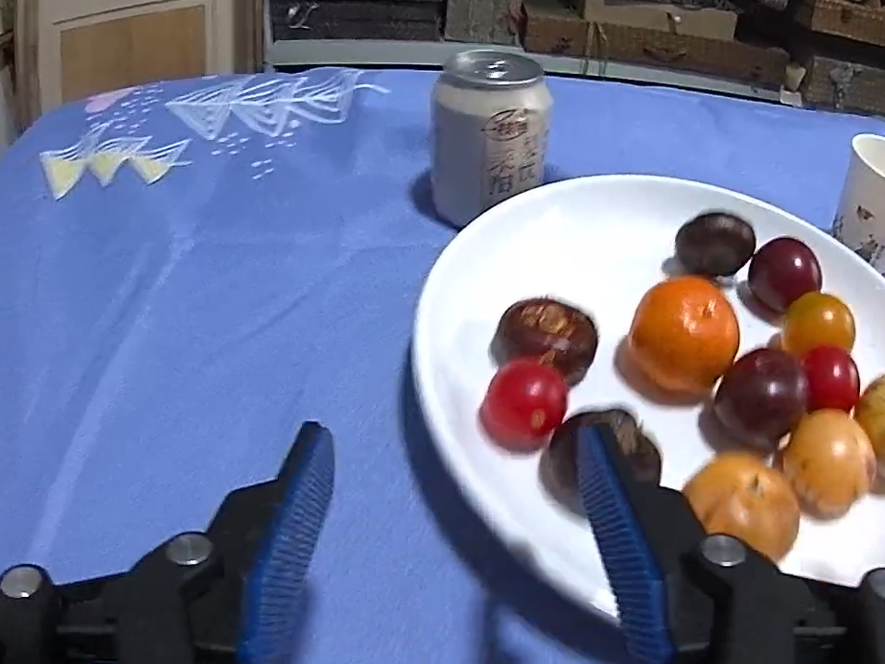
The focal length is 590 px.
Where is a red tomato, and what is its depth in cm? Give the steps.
Pixel: (524, 406)
Opposite edges: (504, 446), (544, 366)
Span in pixels = √((544 − 504)² + (446 − 366)²) = 89 px
True span ≈ 3.2 cm
Depth = focal length × true span / span in pixels = 590 × 3.2 / 89 = 21.2 cm
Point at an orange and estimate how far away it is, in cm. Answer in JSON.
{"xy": [684, 337], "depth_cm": 21.5}
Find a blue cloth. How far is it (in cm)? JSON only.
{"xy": [77, 367], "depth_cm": 23.8}
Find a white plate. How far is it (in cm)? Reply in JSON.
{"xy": [593, 246], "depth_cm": 29.8}
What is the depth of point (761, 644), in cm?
5.5
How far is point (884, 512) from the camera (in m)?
0.182
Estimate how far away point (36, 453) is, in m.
0.201
